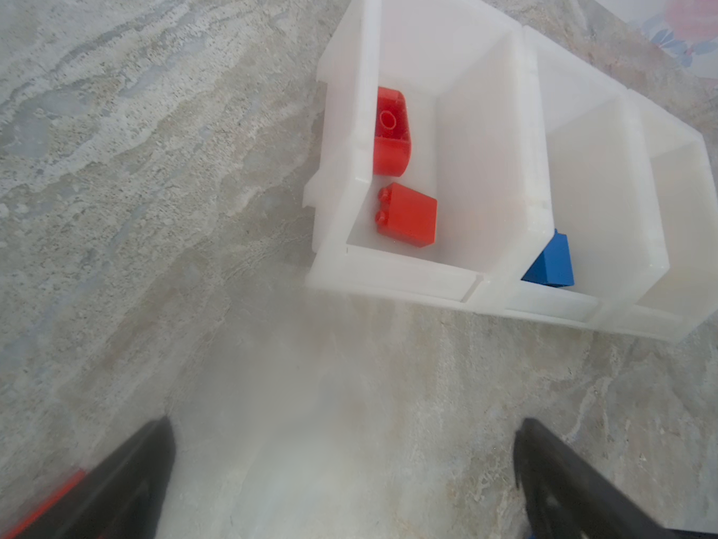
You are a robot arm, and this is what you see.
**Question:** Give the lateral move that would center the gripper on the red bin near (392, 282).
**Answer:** Right: 3.0 cm

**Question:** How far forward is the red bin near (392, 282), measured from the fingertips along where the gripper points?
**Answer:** 11.1 cm

